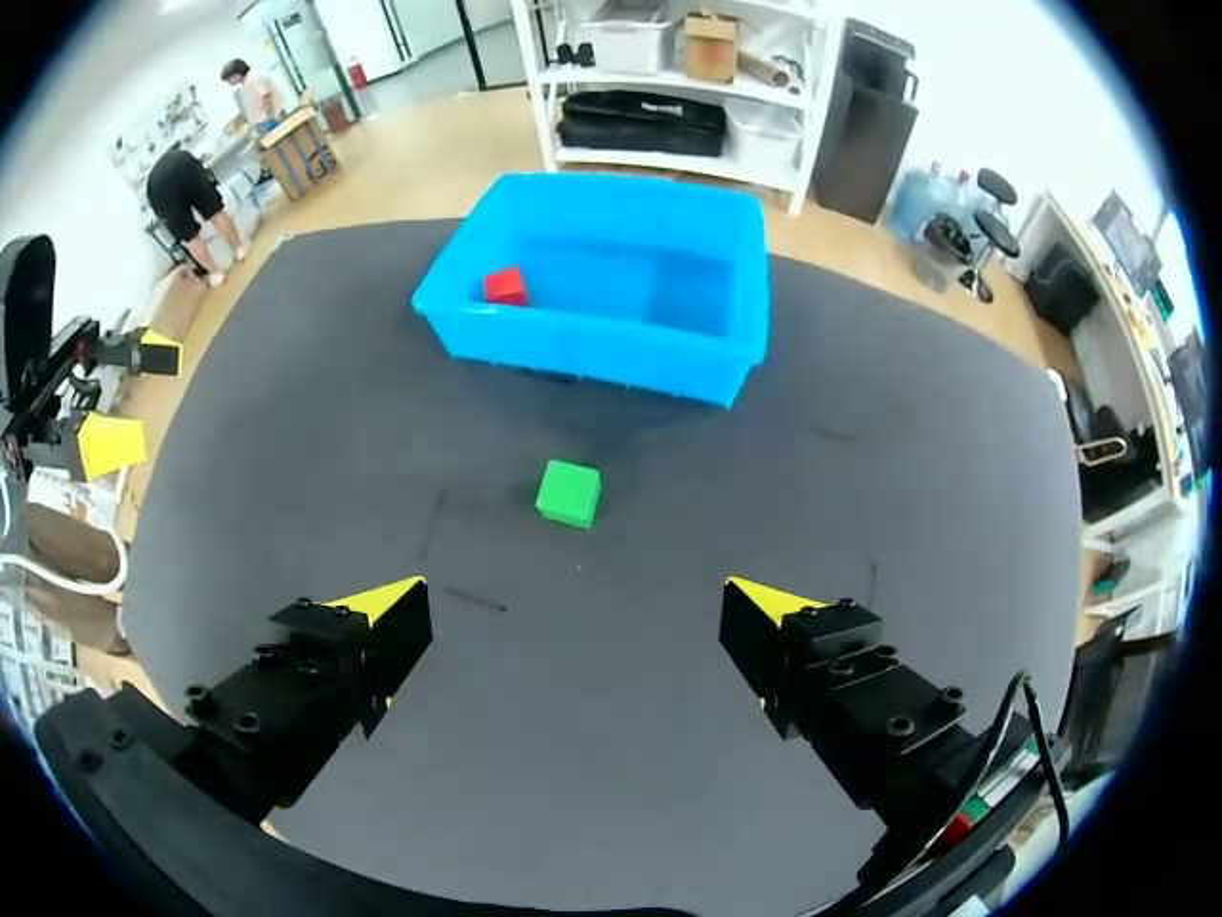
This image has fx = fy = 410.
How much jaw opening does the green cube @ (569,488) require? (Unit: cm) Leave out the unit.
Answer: 3.3
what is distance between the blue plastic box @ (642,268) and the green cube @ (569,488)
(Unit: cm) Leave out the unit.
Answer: 20.8
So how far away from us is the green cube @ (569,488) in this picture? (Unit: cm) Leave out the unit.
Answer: 22.9
